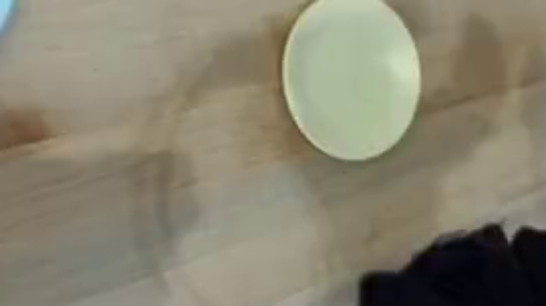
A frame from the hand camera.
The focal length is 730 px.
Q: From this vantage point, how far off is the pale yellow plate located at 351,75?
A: ~50.7 centimeters
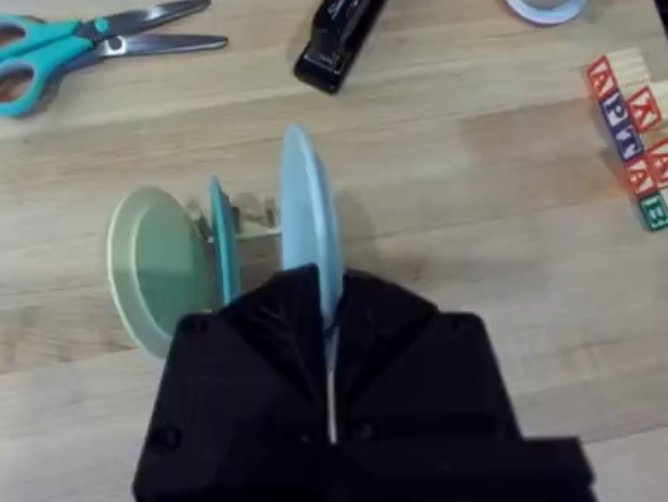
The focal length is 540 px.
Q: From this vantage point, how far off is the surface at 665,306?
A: ~44.5 centimeters
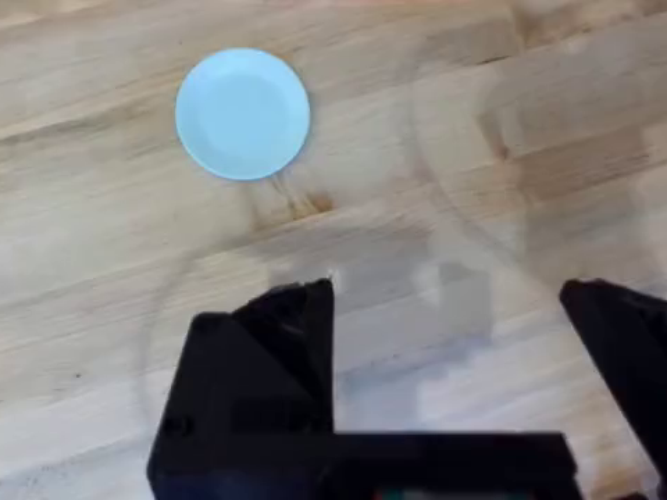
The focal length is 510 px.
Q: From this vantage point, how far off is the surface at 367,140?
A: ~45.1 centimeters
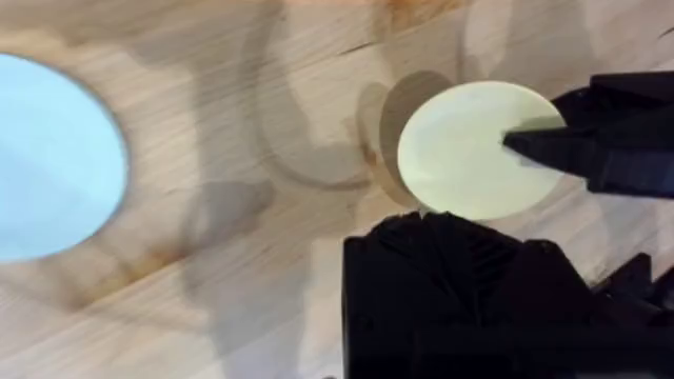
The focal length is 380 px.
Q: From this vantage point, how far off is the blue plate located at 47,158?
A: ~21.9 centimeters
